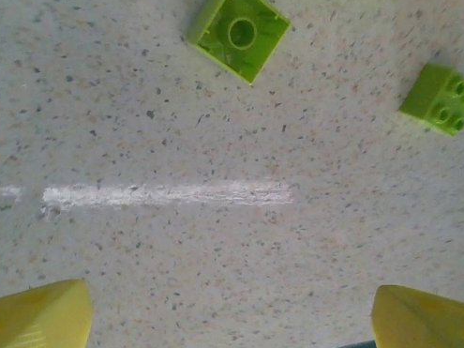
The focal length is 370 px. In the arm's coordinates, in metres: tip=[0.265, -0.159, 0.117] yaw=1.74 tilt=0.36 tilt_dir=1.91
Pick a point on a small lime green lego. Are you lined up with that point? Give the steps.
Small lime green lego: at (237, 28)
Going straight down, the gripper lands at: (159, 157)
Gap right in the picture ≈ 0.036 m
Gap up in the picture ≈ 0.061 m
Picture right, in the arm's axes = (cos(yaw), sin(yaw)) = (cos(1.74), sin(1.74)) = (-0.168, 0.986)
Picture up, in the arm's axes = (-sin(yaw), cos(yaw)) = (-0.986, -0.168)
Move = gap right × picture right + gap up × picture up = 0.036 × (-0.168, 0.986) + 0.061 × (-0.986, -0.168) = (-0.066, 0.025) m
Goal = tip + move = (0.265, -0.159) + (-0.066, 0.025) = (0.199, -0.134) m
Length of the move = √((-0.066)² + 0.025²) = 0.071 m
Lined up (within 0.02 m)? 0.071 ≥ 0.02, so no
